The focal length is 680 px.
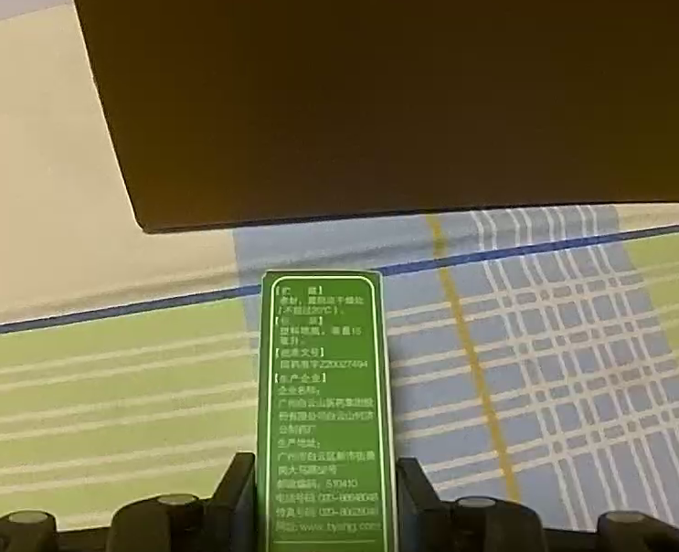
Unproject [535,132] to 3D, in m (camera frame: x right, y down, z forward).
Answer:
(0.063, -0.047, 0.212)

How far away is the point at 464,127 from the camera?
206 mm

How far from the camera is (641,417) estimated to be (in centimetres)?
21.2

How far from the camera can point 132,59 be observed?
0.544 feet

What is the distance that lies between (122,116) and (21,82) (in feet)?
0.412

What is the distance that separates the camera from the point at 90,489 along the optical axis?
0.619 feet

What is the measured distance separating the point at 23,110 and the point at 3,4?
8.6 centimetres

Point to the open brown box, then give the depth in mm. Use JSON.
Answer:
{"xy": [529, 91], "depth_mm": 194}

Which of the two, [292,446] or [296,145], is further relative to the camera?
[296,145]

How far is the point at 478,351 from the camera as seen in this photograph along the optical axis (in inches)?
8.72

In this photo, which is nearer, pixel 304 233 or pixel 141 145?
pixel 141 145

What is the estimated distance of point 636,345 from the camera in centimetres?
22.6

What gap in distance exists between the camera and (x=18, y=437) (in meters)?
0.195

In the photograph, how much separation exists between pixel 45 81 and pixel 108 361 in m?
0.140

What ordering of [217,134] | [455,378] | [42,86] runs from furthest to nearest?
1. [42,86]
2. [455,378]
3. [217,134]

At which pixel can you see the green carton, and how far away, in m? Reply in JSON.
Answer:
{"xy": [328, 420], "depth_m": 0.144}

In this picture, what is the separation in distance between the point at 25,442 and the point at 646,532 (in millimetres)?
180

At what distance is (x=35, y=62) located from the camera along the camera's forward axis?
0.913 feet

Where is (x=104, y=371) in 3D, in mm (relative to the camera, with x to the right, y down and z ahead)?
(-75, 30, 209)
